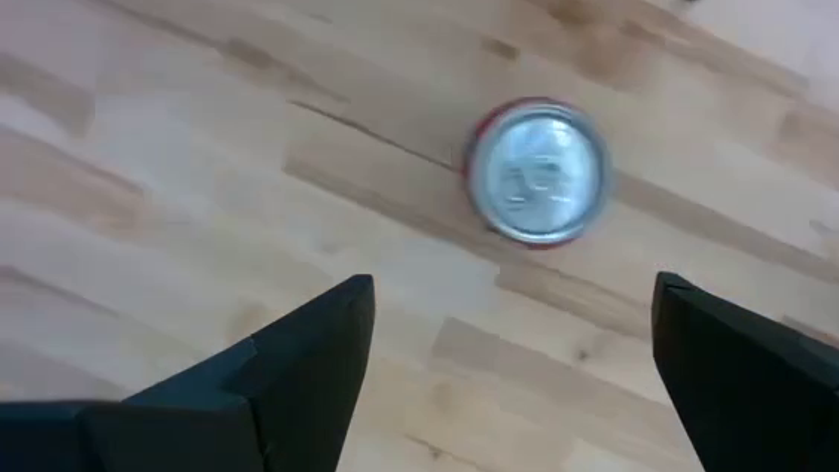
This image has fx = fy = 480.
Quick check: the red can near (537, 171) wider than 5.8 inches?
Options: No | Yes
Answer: No
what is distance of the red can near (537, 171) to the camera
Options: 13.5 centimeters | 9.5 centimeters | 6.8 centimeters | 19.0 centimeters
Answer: 19.0 centimeters
